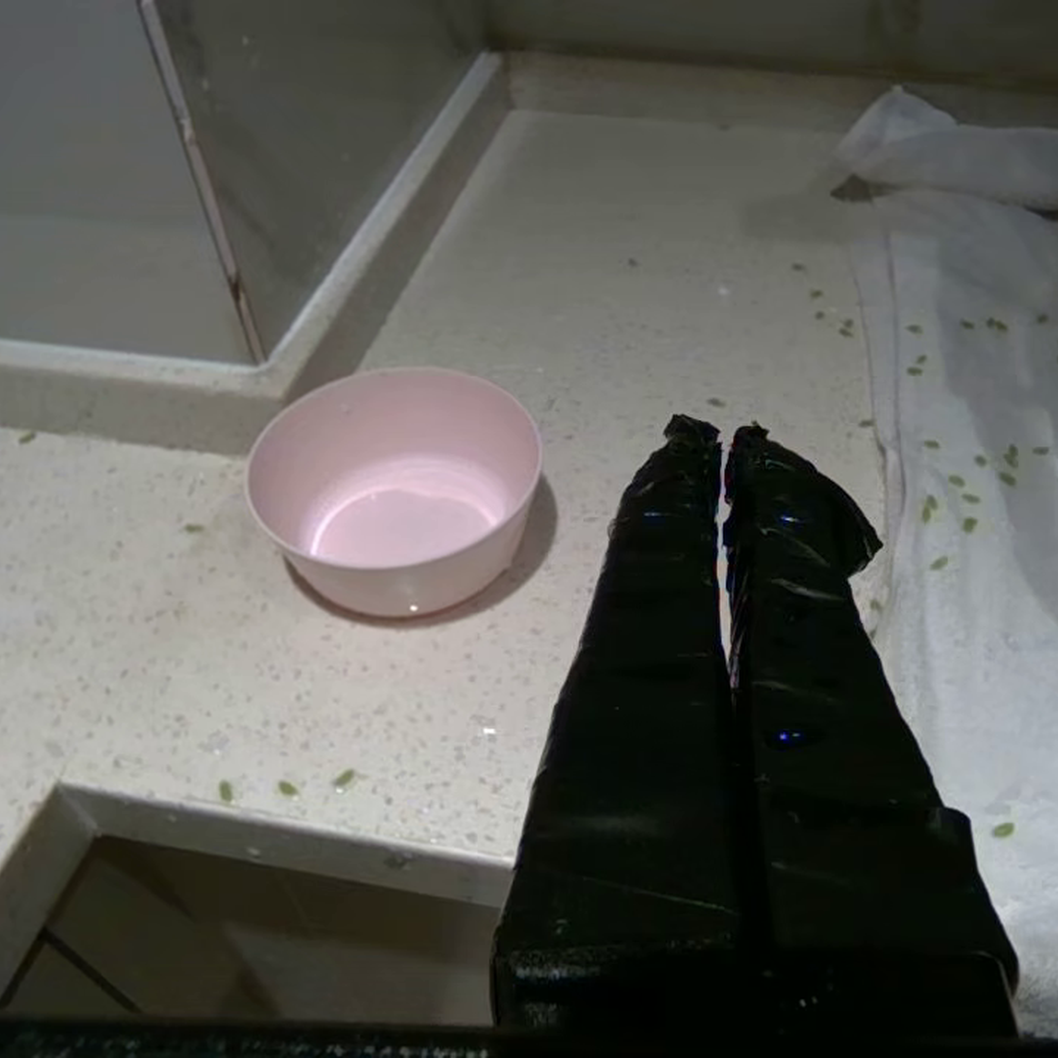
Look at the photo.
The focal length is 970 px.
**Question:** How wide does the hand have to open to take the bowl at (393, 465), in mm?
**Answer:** roughly 115 millimetres

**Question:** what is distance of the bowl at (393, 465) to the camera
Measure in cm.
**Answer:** roughly 43.9 centimetres

